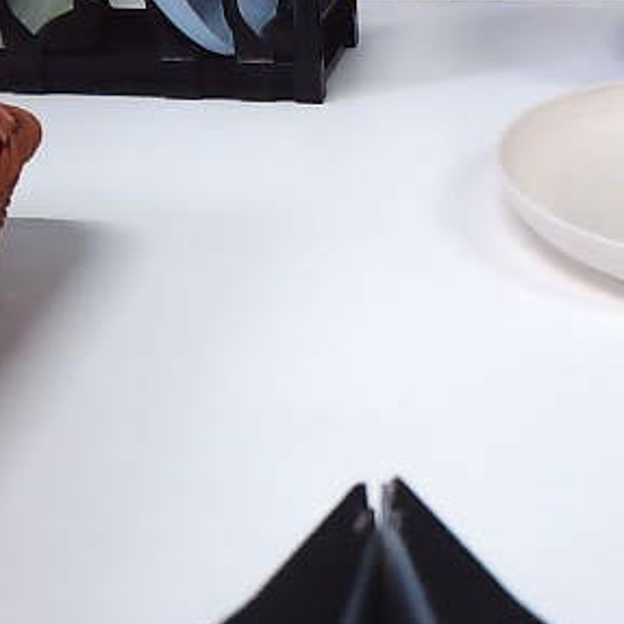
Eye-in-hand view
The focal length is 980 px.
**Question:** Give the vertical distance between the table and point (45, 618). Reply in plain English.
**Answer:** Its height is 0.0 cm.

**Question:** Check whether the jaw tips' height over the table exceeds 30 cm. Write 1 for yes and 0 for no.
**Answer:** 0

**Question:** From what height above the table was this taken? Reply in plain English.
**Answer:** The camera is at 20.0 cm.

